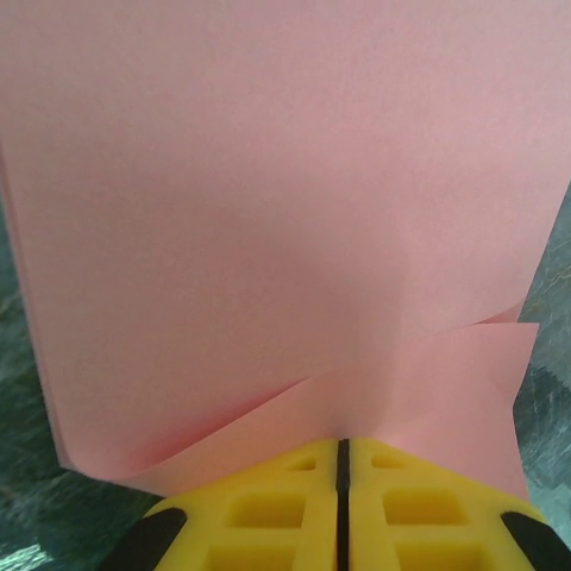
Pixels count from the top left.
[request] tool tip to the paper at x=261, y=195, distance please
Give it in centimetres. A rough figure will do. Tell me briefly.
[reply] The paper at x=261, y=195 lies roughly 6 cm from the fingertips.
